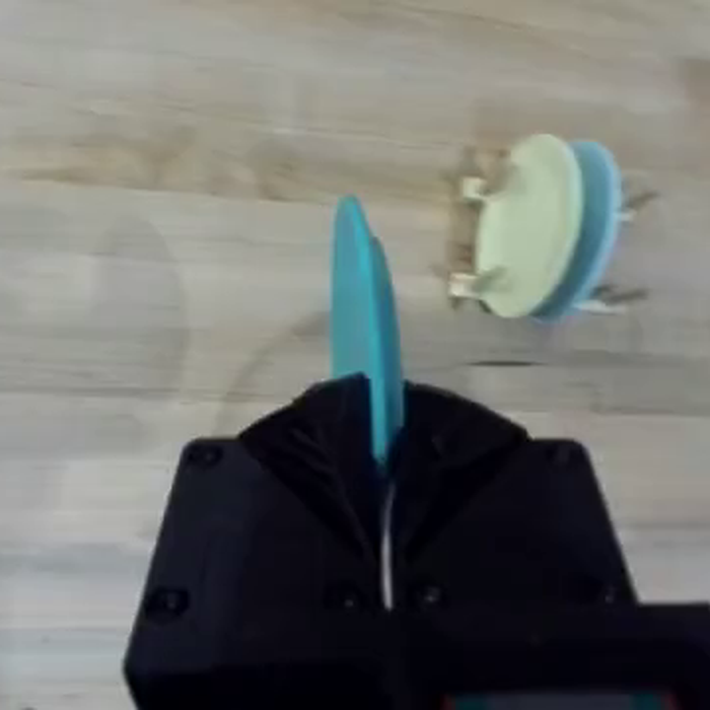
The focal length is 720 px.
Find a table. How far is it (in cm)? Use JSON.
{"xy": [34, 296], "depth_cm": 46.1}
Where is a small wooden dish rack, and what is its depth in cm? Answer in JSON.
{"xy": [478, 241], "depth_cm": 50.4}
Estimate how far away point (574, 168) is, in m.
0.404
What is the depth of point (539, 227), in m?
0.436
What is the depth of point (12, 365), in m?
0.457
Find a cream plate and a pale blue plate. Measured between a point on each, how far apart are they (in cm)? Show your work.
Cream plate: pixel (523, 223), depth: about 45.4 cm
Pale blue plate: pixel (596, 223), depth: about 41.1 cm
Gap in the image plane: about 3.4 cm
Depth gap = 45.4 - 41.1 = 4.3 cm
Total distance = sqrt(gap in the image plane^2 + depth gap^2) = sqrt(3.4^2 + 4.3^2) = 5.5 cm
